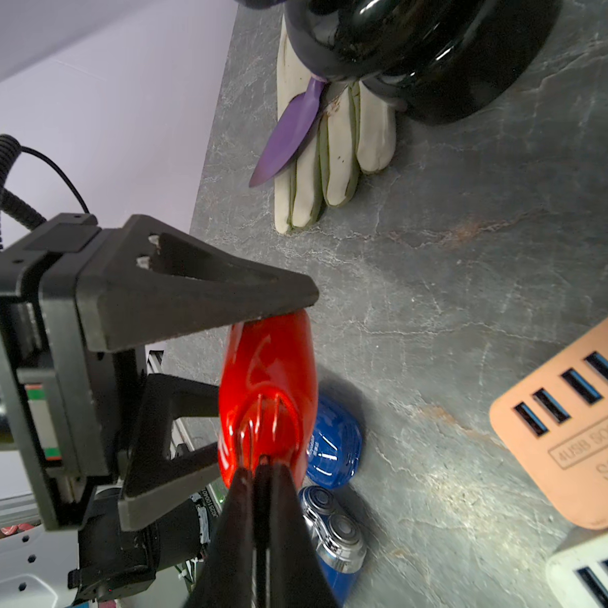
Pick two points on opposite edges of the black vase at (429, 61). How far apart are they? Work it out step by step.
Real size ≈ 11.6 cm
Edges: (302, 61), (530, 61)
Size in pixels = 530 - 302 = 228 px
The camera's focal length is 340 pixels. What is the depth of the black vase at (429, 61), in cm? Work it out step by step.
Depth = focal length * real size / size in pixels = 340 * 11.6 / 228 = 17.3 cm
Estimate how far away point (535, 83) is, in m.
0.173
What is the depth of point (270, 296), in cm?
12.2
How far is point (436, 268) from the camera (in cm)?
20.8
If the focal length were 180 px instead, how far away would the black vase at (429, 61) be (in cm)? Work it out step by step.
Depth = focal length * real size / size in pixels = 180 * 11.6 / 228 = 9.2 cm
